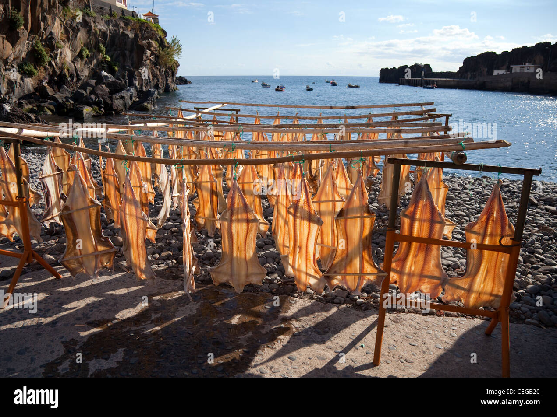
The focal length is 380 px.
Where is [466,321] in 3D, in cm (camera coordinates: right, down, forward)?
(223, 134, 448)

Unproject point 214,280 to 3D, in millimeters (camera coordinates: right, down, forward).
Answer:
(-714, 800, 4185)

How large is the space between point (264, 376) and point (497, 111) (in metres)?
53.7

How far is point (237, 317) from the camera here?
4502 millimetres

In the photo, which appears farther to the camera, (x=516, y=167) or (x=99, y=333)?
(x=99, y=333)

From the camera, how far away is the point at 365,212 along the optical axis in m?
3.84

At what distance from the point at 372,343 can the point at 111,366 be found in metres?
2.65

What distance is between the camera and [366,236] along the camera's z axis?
12.9 feet

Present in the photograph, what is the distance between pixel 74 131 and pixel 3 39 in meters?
29.5

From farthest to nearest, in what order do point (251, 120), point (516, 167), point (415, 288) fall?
point (251, 120) > point (415, 288) > point (516, 167)

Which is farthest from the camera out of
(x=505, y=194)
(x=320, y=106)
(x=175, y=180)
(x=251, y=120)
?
(x=251, y=120)

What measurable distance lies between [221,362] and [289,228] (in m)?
1.55

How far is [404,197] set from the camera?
9944 millimetres

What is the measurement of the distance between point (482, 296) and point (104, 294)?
445 cm

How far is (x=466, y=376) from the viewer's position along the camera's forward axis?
357 centimetres

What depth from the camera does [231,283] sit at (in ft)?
13.6

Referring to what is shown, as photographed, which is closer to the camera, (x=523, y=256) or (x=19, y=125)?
(x=19, y=125)

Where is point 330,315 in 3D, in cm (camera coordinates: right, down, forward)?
(63, 130, 461)

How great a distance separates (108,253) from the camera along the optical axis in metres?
4.51

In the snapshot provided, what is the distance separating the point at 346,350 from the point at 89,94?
1435 inches

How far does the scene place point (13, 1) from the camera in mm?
26593

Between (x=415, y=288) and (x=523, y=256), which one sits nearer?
(x=415, y=288)

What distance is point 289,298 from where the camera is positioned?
4973 millimetres
